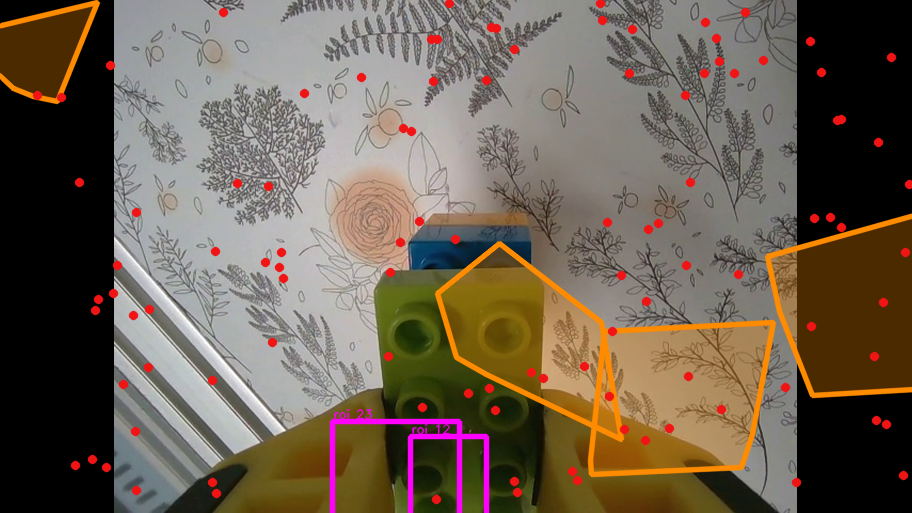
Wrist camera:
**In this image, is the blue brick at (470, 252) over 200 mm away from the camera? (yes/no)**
no

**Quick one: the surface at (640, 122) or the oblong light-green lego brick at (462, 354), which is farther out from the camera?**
the surface at (640, 122)

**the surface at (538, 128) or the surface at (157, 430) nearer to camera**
the surface at (538, 128)

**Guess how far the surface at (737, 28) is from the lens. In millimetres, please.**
151 mm

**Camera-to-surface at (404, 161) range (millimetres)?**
178 mm

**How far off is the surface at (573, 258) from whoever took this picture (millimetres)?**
181 mm

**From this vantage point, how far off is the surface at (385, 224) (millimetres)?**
187 mm

